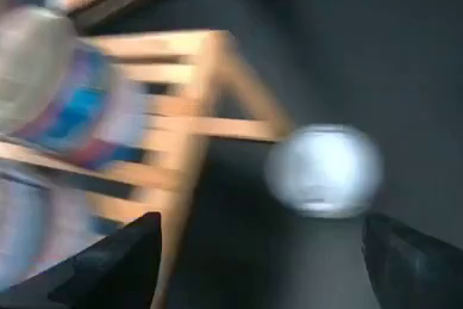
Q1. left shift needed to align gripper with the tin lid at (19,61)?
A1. Yes

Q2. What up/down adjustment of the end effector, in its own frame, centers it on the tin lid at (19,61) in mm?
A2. up: 38

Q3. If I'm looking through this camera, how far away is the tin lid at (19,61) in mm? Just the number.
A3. 212

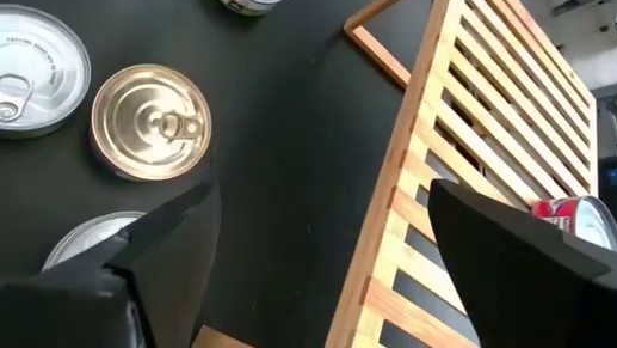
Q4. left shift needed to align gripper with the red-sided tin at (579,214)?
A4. No

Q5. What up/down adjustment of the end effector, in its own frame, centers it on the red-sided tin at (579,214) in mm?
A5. down: 94

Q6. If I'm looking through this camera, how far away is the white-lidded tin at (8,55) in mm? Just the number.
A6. 252

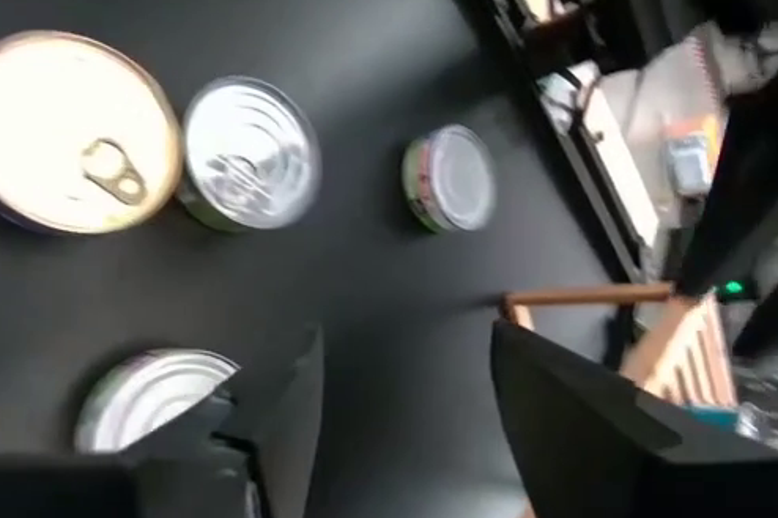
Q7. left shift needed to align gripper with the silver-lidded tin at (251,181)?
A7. Yes

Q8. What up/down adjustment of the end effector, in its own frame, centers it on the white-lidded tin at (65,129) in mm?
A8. up: 32

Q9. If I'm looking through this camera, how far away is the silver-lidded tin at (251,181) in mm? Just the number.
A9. 287

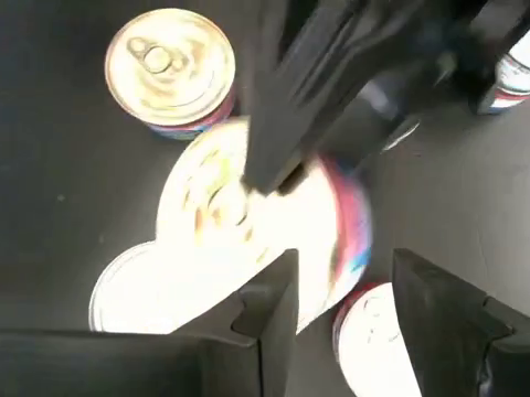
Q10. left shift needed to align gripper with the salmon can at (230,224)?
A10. Yes

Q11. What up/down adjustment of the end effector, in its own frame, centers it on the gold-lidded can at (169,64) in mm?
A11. up: 60

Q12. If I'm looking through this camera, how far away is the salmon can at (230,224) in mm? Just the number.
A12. 134

